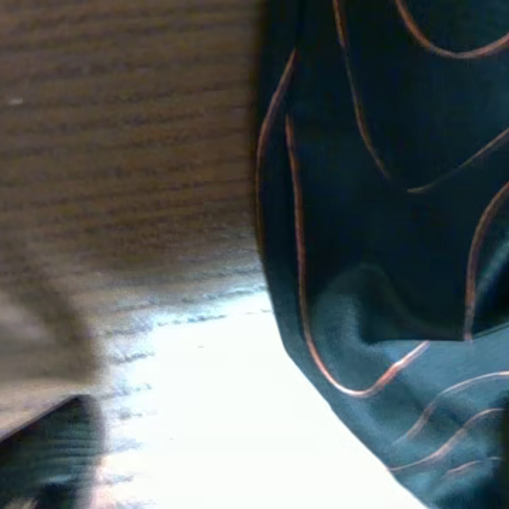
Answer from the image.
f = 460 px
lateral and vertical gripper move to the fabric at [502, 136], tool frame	right: 4.8 cm, up: 5.1 cm
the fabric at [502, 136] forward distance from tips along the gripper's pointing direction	3.5 cm
